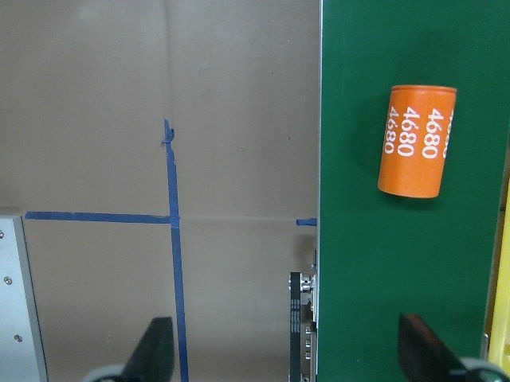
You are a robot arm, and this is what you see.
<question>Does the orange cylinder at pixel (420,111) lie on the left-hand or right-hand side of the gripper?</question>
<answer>Looks like right.</answer>
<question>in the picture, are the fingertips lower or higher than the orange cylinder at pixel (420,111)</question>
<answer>The fingertips are lower in the picture.</answer>
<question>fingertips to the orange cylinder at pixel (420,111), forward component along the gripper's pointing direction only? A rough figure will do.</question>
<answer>About 12 centimeters along the axis.</answer>
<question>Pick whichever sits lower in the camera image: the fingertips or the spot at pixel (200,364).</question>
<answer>In the camera image, the spot at pixel (200,364) appears lower than the fingertips.</answer>
